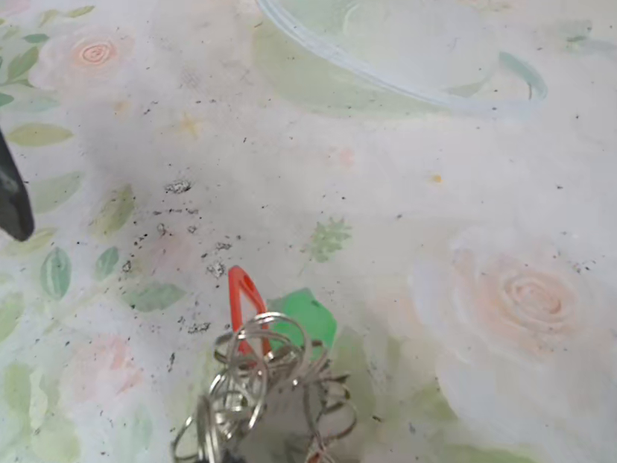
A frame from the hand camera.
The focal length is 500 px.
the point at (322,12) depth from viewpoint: 45.6 cm
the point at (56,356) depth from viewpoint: 26.2 cm
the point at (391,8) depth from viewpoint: 45.8 cm
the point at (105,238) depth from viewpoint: 30.7 cm
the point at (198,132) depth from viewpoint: 36.4 cm
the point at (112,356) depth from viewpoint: 26.4 cm
